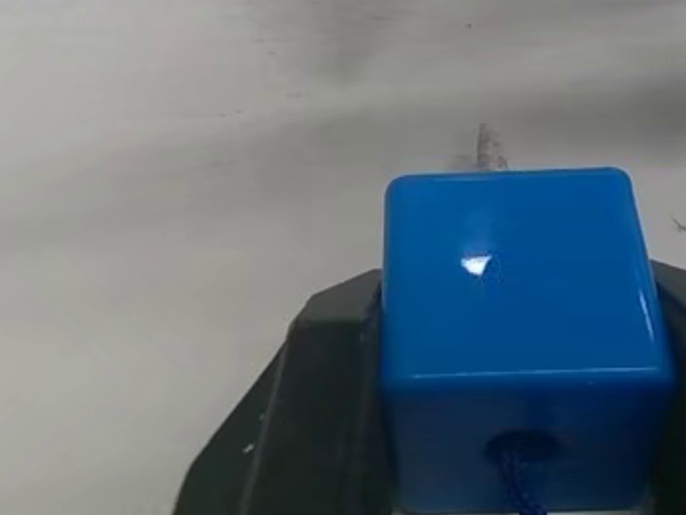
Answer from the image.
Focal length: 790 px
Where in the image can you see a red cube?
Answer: Not in this picture.
Depth estimate for pixel column 170, row 100, please.
Answer: 0.157 m.
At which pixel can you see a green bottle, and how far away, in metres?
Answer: No green bottle visible.
Estimate depth: the blue cube near column 523, row 325.
Answer: 0.075 m.
